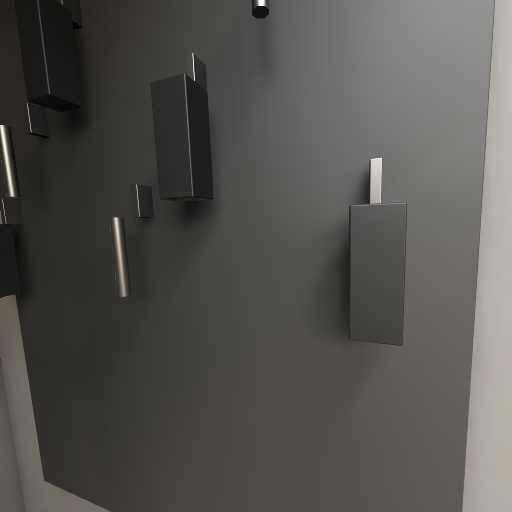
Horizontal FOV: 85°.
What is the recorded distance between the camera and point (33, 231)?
907mm

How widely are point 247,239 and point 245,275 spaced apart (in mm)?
85

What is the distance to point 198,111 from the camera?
1.765ft

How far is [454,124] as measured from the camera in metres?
0.471

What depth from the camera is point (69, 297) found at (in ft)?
2.909

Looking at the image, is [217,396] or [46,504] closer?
[217,396]

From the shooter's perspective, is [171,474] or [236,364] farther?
[171,474]

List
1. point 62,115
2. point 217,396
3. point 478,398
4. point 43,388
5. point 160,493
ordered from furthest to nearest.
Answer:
1. point 43,388
2. point 160,493
3. point 62,115
4. point 217,396
5. point 478,398

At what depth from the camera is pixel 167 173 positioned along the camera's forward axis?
1.765 feet

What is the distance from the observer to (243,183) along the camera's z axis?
622 millimetres

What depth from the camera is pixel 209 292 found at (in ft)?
2.275

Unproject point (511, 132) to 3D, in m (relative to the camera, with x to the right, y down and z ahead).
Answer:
(0.425, -0.206, 0.461)

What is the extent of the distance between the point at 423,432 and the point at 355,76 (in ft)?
2.313

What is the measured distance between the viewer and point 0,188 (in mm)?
939

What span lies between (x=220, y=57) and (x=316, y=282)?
53.1 centimetres

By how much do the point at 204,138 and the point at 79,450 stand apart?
3.733 feet

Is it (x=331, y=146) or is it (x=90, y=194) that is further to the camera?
(x=90, y=194)

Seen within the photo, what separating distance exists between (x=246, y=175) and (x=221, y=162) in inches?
2.75

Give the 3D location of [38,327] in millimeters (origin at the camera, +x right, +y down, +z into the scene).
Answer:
(-759, 250, 967)

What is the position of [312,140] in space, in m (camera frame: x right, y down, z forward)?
(0.114, -0.232, 0.557)

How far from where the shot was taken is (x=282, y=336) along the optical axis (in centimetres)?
63.8

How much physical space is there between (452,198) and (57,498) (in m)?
1.678

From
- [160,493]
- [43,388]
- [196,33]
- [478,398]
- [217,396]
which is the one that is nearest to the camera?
[478,398]
